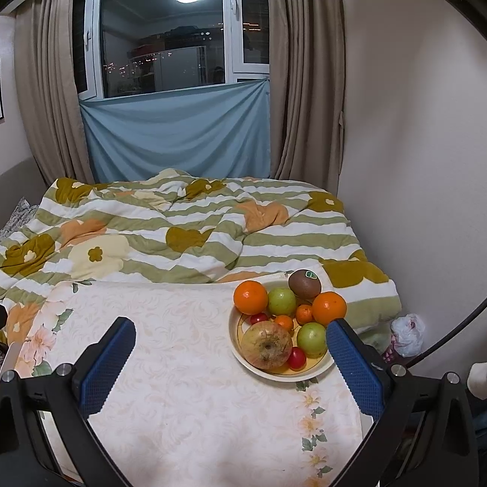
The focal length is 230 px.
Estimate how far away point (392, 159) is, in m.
0.720
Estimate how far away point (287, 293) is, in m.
0.374
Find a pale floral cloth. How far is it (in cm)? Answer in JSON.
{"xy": [183, 416], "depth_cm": 26.9}
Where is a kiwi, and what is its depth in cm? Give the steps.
Pixel: (304, 283)
Opposite edges: (294, 293), (316, 275)
Size in the image = √((316 − 294)² + (293 − 275)²) = 28 px
Real size ≈ 4.8 cm
Depth = focal length × real size / size in the image = 230 × 4.8 / 28 = 39.4 cm
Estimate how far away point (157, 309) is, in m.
0.421
